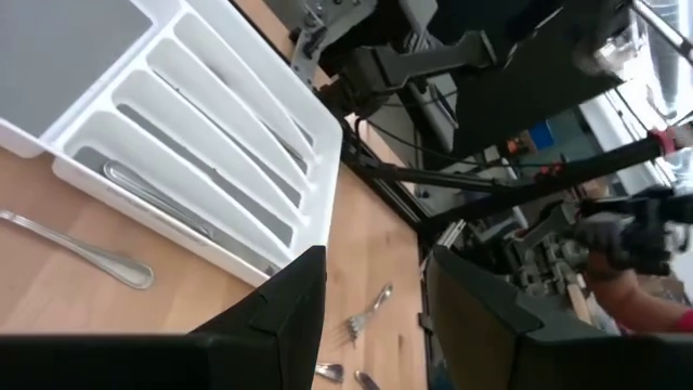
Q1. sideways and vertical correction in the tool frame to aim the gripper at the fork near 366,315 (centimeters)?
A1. 1.4 centimeters right; 28.5 centimeters down.

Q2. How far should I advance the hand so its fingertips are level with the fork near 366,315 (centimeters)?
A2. 33.3 centimeters.

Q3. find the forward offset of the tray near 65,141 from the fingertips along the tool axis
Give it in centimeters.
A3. 13.5 centimeters.

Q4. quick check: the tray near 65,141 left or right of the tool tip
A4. Left.

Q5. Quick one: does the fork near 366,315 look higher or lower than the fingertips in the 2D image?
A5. Lower.

